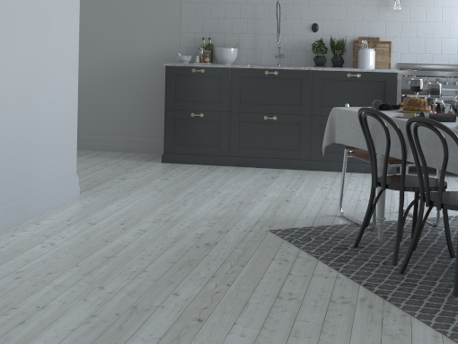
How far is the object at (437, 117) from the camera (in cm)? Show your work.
Edge pixels: (418, 115), (455, 115)
Physical size ≈ 22.3 cm
Apparent size = 455 − 418 = 37 px
Focal length ≈ 800 px
Depth = focal length × physical size ÷ apparent size = 800 × 22.3 ÷ 37 = 482.2 cm
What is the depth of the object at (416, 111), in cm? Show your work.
Edge pixels: (398, 112), (430, 112)
Physical size ≈ 21.6 cm
Apparent size = 430 − 398 = 32 px
Depth = focal length × physical size ÷ apparent size = 800 × 21.6 ÷ 32 = 540.0 cm
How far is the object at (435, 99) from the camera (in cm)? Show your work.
Edge pixels: (433, 82), (436, 113)
Physical size ≈ 18.8 cm
Apparent size = √((436 − 433)² + (113 − 82)²) = 31 px
Depth = focal length × physical size ÷ apparent size = 800 × 18.8 ÷ 31 = 485.2 cm
